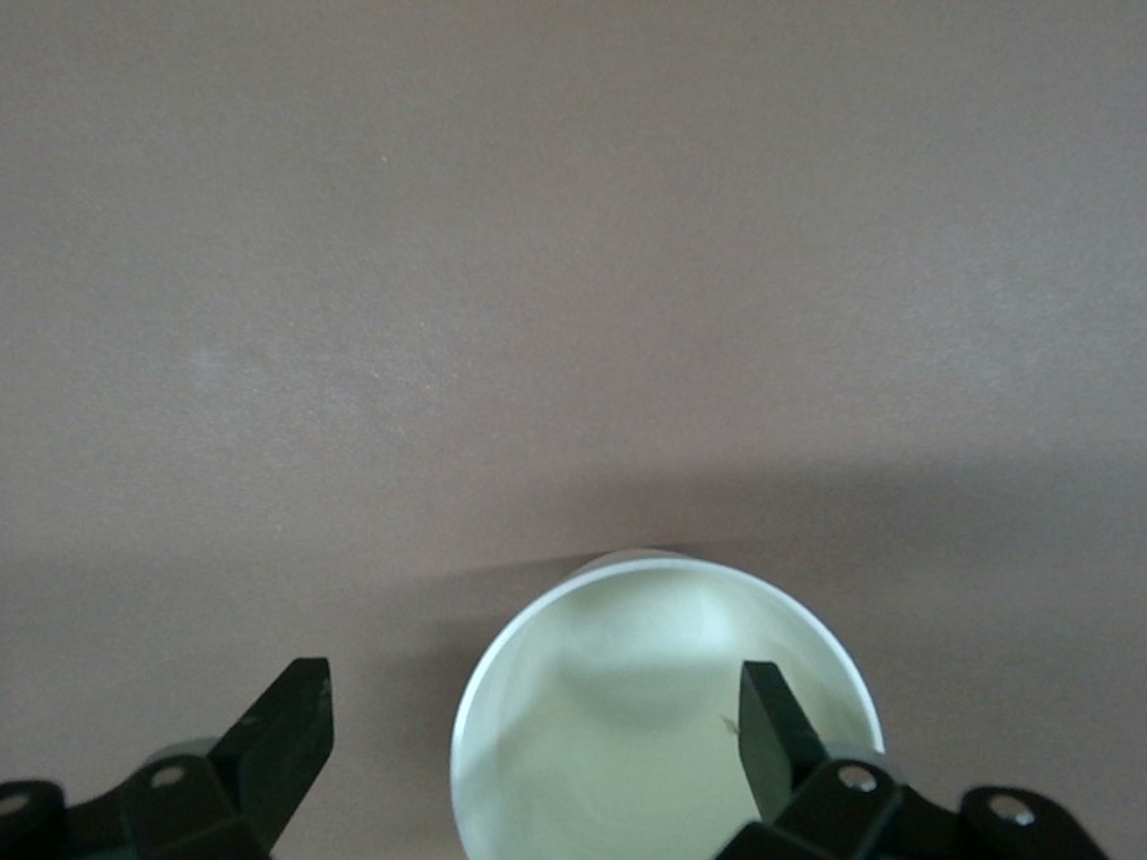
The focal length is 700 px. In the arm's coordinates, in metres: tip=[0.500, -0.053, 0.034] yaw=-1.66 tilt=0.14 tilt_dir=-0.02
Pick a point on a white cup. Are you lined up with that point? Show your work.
White cup: at (595, 748)
Where the gripper would land: (542, 670)
Offset right in the picture ≈ 0.014 m
Offset up in the picture ≈ -0.022 m
Picture right, in the arm's axes = (cos(yaw), sin(yaw)) = (cos(-1.66), sin(-1.66)) = (-0.089, -0.996)
Picture up, in the arm's axes = (-sin(yaw), cos(yaw)) = (0.996, -0.089)
Move = offset right · picture right + offset up · picture up = 0.014 · (-0.089, -0.996) + (-0.022) · (0.996, -0.089) = (-0.023, -0.012) m
New position = tip + move = (0.500, -0.053) + (-0.023, -0.012) = (0.477, -0.065) m
Distance to move = √((-0.023)² + (-0.012)²) = 0.026 m
Lined up (within 0.02 m)? 0.026 ≥ 0.02, so no
